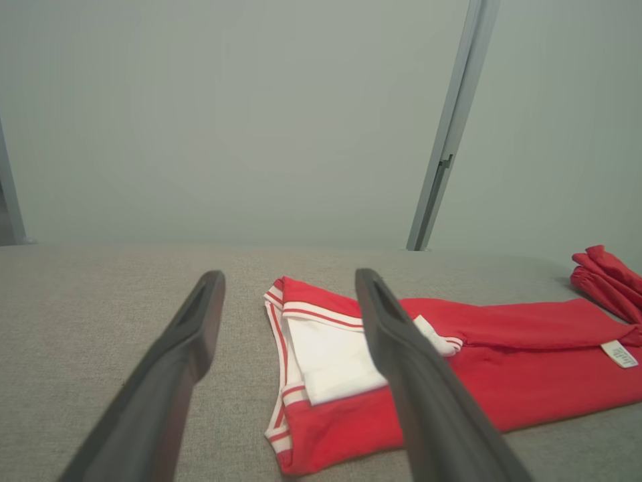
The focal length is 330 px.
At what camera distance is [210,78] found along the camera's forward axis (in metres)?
0.648

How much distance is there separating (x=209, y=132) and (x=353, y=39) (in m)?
0.353

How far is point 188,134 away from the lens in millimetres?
673

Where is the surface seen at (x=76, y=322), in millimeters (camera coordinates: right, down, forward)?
(-231, 77, 287)

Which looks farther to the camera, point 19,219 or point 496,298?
point 19,219

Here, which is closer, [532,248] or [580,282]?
[580,282]

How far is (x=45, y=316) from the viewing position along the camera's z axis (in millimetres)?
290

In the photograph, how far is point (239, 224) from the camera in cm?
77.6

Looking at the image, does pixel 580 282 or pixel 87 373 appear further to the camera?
pixel 580 282

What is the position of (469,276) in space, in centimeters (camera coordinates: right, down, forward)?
(21.8, 5.2, 49.5)

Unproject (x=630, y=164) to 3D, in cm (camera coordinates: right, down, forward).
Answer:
(87.4, -21.7, 96.2)

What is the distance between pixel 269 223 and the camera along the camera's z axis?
79.3 centimetres

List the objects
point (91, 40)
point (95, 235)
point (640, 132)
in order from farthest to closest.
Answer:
point (640, 132)
point (95, 235)
point (91, 40)

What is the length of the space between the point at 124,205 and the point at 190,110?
252 mm

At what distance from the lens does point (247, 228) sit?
78.3 cm

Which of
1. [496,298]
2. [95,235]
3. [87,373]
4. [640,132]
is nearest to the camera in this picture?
[87,373]

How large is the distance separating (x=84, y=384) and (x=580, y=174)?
1185mm

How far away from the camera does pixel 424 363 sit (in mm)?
70

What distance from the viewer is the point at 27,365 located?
0.771ft

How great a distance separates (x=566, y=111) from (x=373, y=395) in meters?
0.957

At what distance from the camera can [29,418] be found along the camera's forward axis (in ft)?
0.649

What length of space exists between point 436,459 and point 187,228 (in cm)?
76.9

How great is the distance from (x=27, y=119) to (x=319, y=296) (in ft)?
2.273
